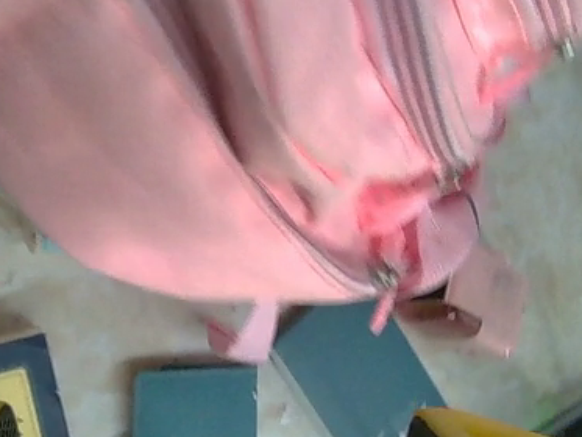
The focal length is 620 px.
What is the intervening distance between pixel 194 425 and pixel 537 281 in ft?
1.16

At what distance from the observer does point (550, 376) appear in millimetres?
562

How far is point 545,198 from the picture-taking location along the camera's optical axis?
0.59 meters

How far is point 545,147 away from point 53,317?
0.47m

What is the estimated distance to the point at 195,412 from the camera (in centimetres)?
35.5

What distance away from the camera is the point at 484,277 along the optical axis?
0.45 m

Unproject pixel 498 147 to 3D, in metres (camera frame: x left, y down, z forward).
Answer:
(-0.180, -0.062, 0.564)

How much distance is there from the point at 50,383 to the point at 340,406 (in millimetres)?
199

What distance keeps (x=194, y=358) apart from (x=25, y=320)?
4.13 inches

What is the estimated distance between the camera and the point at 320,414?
0.41 m

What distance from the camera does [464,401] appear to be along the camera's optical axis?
1.637 feet

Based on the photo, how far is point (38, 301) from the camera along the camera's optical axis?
324 mm

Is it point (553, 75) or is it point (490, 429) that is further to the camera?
point (553, 75)

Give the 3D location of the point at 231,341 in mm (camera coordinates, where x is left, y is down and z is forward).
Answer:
(36, 74, 372)

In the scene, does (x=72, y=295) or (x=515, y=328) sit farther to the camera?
(x=515, y=328)

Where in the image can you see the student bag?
(233, 35)

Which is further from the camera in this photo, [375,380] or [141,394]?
[375,380]

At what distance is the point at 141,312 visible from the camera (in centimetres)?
35.8
